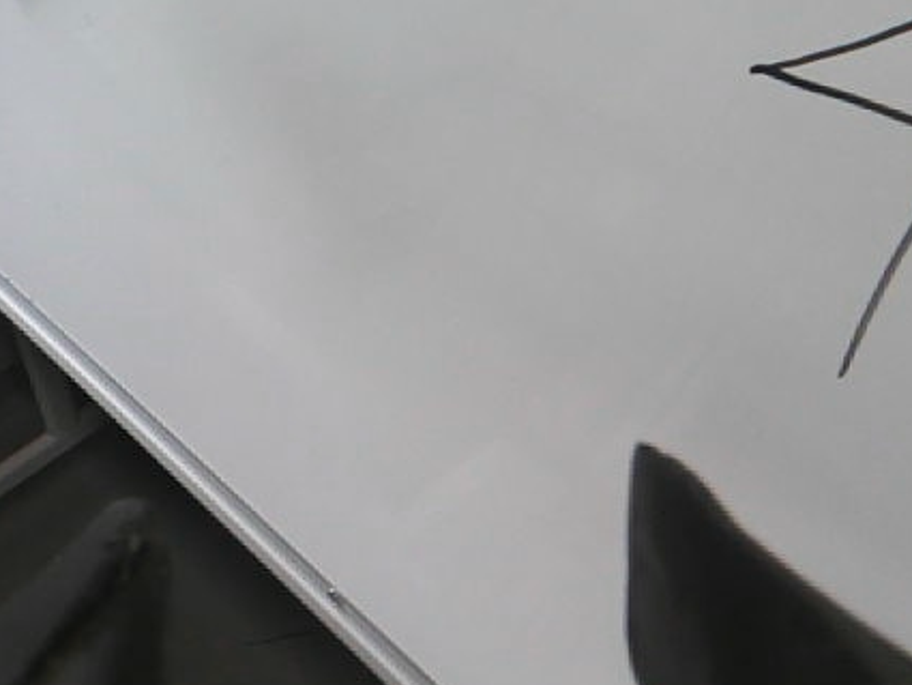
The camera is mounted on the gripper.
[request] Quick check: fingertips to the whiteboard at [340, 117], along the approach axis, how far? (Unit: cm)
[reply] 34.9 centimeters
[request] Which side would I find the whiteboard at [340, 117] on relative to my fingers, left or right?
[reply] Left
